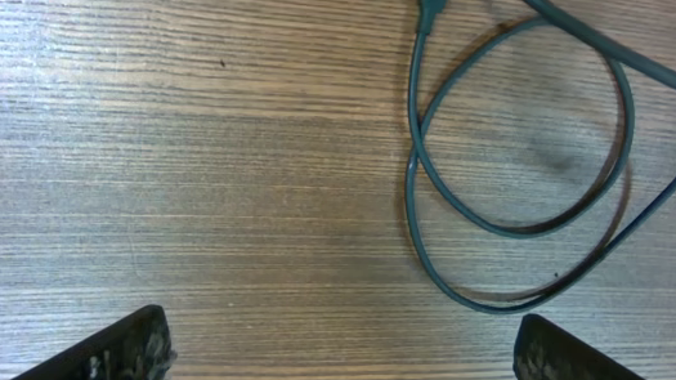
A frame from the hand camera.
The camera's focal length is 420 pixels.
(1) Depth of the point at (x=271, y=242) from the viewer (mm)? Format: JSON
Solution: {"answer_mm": 198}
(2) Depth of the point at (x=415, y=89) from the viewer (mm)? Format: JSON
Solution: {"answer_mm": 188}
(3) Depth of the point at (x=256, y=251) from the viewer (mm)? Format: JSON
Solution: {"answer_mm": 198}
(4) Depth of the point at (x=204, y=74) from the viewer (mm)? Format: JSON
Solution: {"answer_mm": 177}
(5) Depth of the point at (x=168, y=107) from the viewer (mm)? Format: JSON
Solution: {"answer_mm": 178}
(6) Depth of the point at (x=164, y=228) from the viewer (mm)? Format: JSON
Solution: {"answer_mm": 189}
